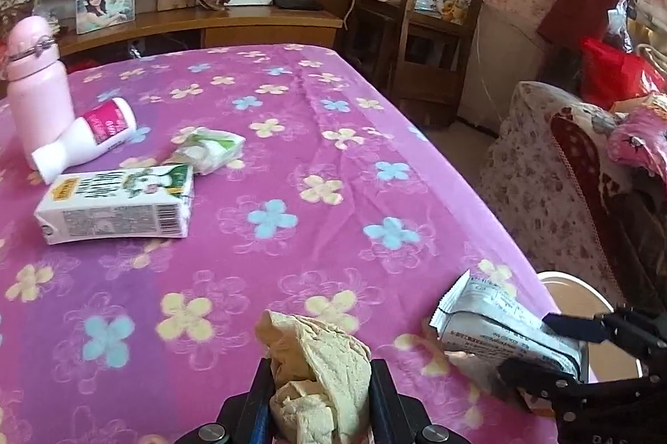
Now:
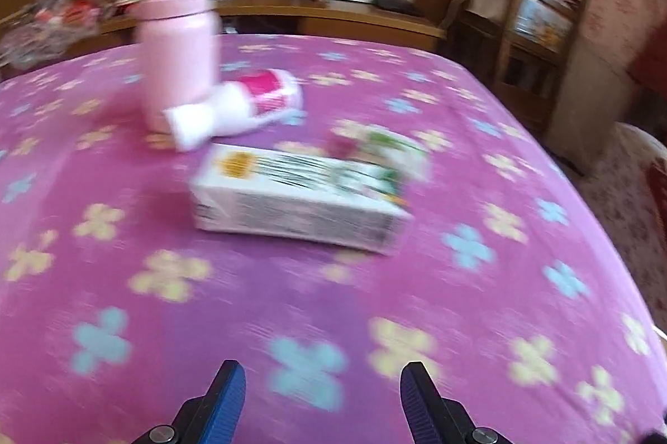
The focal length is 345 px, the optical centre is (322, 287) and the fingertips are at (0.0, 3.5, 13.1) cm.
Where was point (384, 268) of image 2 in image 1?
[180, 250]
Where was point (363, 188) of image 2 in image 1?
[149, 186]
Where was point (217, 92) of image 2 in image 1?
[68, 129]
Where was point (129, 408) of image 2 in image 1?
[1, 382]
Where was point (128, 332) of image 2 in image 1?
[2, 328]
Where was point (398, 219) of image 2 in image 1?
[171, 206]
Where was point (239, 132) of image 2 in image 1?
[90, 159]
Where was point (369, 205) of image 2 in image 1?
[148, 200]
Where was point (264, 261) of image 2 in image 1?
[90, 261]
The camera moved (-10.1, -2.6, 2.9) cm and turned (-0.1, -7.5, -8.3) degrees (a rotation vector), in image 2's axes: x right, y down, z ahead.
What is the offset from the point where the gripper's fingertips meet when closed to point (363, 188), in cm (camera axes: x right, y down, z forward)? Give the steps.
Match in image 1: (149, 186)
Lens distortion: too large to triangulate
Estimated depth ≈ 19.0 cm
Right of the camera ≈ 2.4 cm
Down from the camera ≈ -5.7 cm
Offset = (right, down, depth) - fingertips = (2.4, -5.7, 19.0) - (0.0, 3.5, 13.1) = (2.4, -9.2, 5.9) cm
Between the fingers? no
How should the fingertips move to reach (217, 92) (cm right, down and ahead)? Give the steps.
Match in image 1: (68, 129)
Lens distortion: too large to triangulate
Estimated depth ≈ 23.6 cm
Right of the camera ≈ -8.4 cm
Down from the camera ≈ -15.8 cm
Offset = (right, down, depth) - fingertips = (-8.4, -15.8, 23.6) - (0.0, 3.5, 13.1) = (-8.4, -19.3, 10.5) cm
Between the fingers? no
